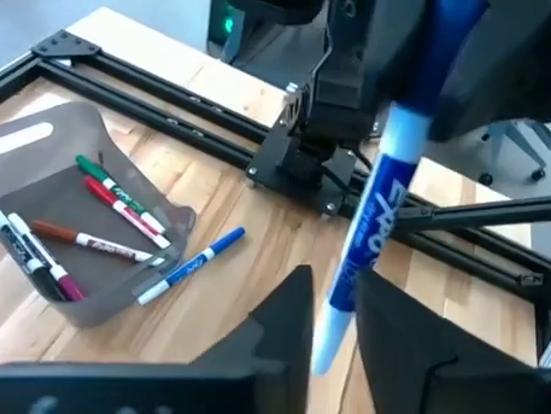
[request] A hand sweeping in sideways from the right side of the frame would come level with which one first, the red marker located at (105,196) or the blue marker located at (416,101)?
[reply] the blue marker
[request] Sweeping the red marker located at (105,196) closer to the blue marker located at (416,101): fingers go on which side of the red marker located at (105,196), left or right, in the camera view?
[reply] left
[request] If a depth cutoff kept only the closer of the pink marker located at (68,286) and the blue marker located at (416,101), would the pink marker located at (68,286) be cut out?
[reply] yes
